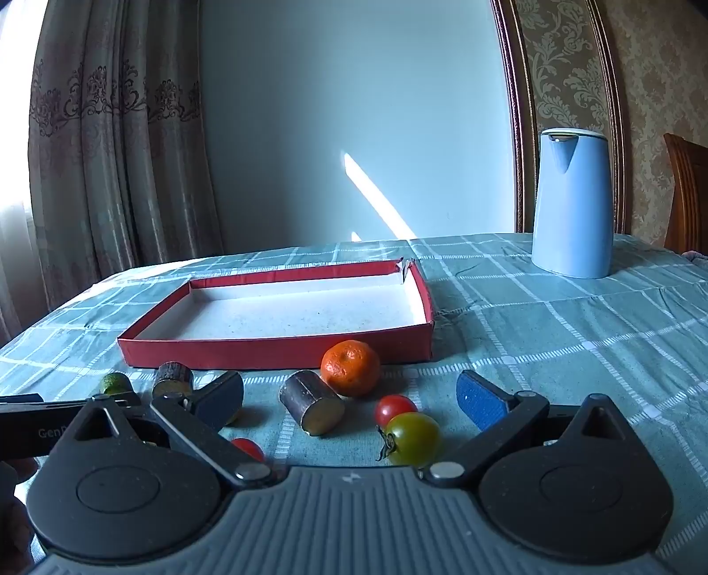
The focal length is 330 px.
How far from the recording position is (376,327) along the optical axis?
34.5 cm

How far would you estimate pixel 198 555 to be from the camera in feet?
0.109

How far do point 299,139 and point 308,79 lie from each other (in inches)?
9.75

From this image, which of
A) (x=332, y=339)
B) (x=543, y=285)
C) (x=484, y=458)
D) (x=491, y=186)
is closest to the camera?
(x=484, y=458)

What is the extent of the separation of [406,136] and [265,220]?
660 millimetres

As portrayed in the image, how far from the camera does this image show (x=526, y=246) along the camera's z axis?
59.8cm

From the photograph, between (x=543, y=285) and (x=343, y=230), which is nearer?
(x=543, y=285)

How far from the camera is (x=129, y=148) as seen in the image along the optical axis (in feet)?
2.898

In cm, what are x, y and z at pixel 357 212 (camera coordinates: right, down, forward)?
(2.4, -30.8, 121.1)

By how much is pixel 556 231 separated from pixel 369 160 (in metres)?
0.826

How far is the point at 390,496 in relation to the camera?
0.050 m

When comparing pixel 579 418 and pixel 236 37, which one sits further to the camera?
pixel 236 37

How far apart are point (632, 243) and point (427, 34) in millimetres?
949

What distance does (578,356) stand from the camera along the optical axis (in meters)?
0.245

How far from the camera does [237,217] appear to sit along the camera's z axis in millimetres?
1354

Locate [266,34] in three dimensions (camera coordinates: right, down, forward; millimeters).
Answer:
(-350, -1076, 1020)

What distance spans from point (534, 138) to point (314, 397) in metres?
1.024

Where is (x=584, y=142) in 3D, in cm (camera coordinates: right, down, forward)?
(34.4, -22.5, 35.8)

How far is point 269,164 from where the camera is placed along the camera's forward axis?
4.045 feet

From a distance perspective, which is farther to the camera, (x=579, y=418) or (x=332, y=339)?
(x=332, y=339)

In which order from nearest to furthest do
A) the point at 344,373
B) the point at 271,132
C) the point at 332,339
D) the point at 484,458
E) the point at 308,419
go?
the point at 484,458 < the point at 308,419 < the point at 344,373 < the point at 332,339 < the point at 271,132

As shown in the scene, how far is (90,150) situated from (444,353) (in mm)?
1110

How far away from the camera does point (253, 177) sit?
126.8 centimetres
